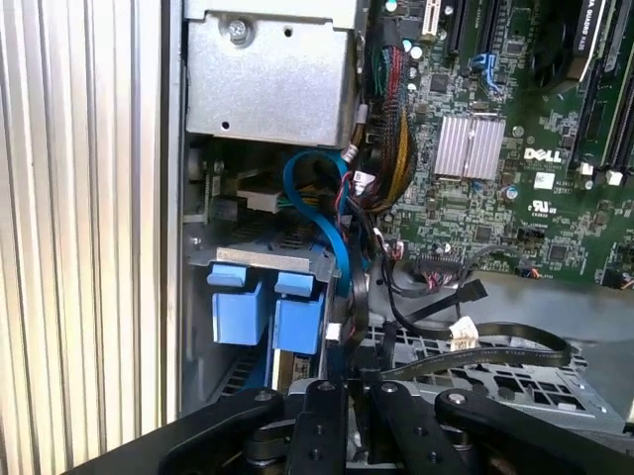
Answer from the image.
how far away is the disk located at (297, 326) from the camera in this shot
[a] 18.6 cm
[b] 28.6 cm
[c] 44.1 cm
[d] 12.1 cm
[a]

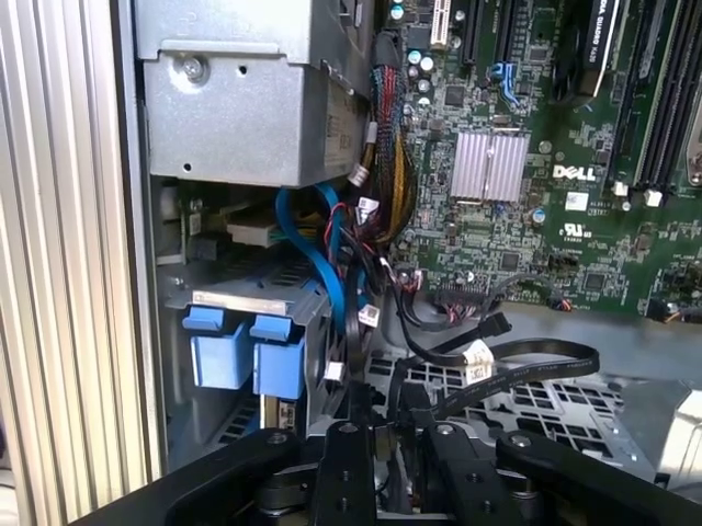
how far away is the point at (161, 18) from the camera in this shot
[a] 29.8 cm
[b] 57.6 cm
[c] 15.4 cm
[c]

